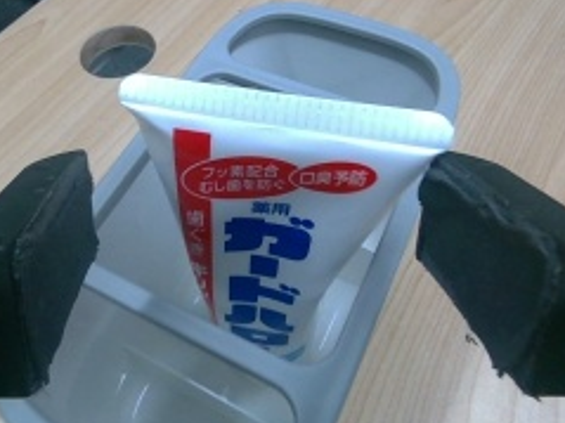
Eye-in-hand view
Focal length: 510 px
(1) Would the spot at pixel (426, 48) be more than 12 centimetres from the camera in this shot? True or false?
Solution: true
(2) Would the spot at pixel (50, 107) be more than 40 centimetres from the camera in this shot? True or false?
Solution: false
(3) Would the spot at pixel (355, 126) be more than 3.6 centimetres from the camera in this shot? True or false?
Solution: true
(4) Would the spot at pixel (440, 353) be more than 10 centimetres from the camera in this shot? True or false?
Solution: true
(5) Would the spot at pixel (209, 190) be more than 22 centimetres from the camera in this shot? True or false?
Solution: false
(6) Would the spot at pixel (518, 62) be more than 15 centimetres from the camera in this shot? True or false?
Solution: true
